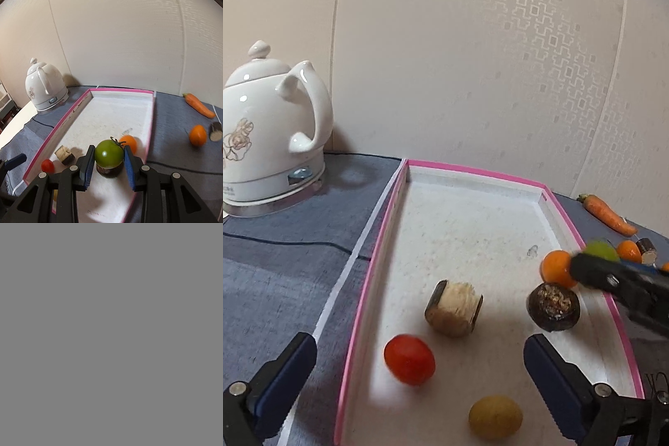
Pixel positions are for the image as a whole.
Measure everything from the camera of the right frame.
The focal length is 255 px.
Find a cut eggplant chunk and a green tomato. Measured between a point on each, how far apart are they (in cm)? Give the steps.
Cut eggplant chunk: pixel (455, 309), depth ~ 14.9 cm
Green tomato: pixel (602, 250), depth ~ 13.4 cm
Gap across the image ~ 10.3 cm
Depth gap = 14.9 - 13.4 = 1.5 cm
Distance = sqrt(gap across the image**2 + depth gap**2) = sqrt(10.3**2 + 1.5**2) = 10.4 cm
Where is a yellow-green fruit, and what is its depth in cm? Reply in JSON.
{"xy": [495, 417], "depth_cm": 10.9}
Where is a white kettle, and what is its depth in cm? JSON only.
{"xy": [268, 138], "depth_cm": 19.7}
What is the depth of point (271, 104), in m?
0.182
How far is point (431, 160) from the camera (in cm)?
36.1
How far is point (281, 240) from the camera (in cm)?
21.5
